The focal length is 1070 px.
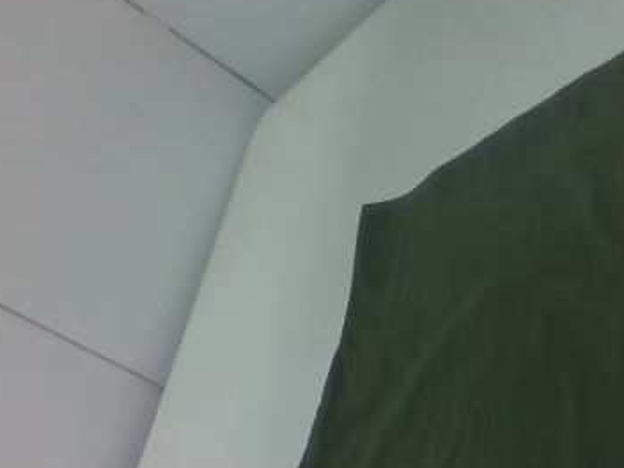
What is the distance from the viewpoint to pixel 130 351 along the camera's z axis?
3.414 feet

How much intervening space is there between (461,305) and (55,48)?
63.4 centimetres

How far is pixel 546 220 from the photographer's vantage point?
605mm

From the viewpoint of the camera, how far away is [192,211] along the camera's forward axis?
1.14 metres

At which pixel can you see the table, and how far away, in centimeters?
(351, 100), 101.8 centimeters

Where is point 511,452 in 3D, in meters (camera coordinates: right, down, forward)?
(0.098, 0.108, 0.520)

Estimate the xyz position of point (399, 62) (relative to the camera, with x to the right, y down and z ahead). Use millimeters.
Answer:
(78, -153, 959)

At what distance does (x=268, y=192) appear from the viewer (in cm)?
108.4

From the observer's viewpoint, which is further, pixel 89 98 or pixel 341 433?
pixel 89 98

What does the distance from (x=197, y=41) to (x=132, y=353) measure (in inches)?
14.38

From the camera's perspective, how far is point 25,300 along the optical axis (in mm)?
1004

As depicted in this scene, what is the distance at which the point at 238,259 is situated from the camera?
3.439 feet

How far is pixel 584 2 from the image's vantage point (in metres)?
0.72

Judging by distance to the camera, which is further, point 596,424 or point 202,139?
point 202,139

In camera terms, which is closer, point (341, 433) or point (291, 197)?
point (341, 433)

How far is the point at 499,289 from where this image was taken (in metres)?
0.61

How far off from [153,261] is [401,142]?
0.34 m

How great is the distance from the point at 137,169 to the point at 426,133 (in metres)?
0.40
